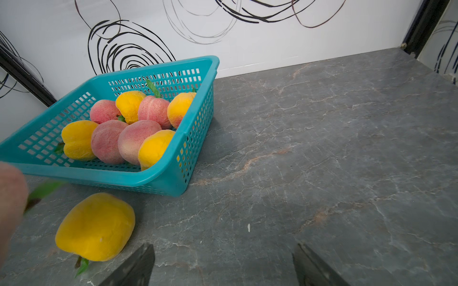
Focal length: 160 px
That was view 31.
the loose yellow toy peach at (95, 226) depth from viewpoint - 179 millimetres.
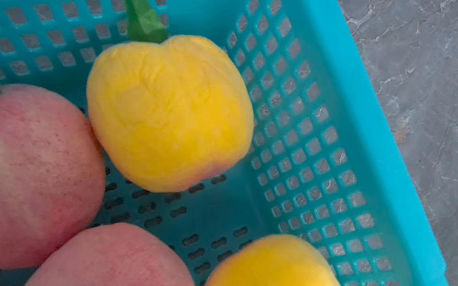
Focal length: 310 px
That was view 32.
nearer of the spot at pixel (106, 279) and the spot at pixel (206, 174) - The spot at pixel (106, 279).
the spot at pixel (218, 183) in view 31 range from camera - 250 millimetres.
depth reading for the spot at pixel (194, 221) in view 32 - 207 millimetres.
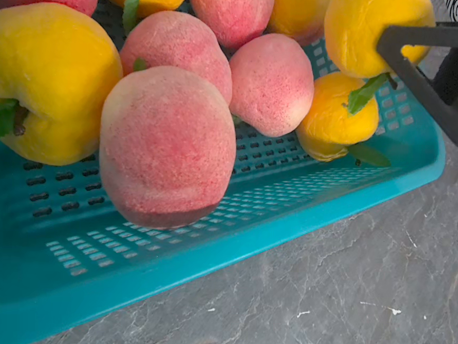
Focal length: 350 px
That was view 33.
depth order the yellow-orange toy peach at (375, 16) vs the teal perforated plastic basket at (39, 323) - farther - The yellow-orange toy peach.
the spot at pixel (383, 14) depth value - 220 millimetres.
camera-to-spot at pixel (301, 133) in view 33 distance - 312 millimetres.
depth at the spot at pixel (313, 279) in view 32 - 134 millimetres.
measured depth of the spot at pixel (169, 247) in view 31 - 206 millimetres.
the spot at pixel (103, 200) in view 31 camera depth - 199 millimetres.
